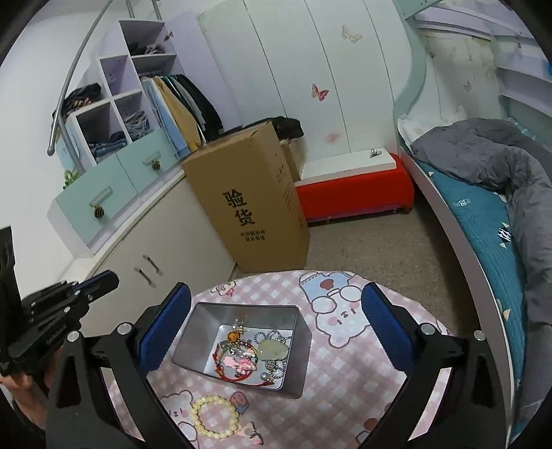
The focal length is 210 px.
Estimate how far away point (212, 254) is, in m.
1.20
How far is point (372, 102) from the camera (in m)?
1.18
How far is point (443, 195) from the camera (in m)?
0.73
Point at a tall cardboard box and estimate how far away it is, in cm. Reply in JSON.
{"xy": [248, 200], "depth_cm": 105.0}
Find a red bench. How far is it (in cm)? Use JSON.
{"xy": [355, 193], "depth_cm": 127.0}
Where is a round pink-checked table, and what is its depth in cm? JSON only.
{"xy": [359, 366], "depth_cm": 18.5}
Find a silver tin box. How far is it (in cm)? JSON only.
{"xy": [193, 345], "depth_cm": 23.3}
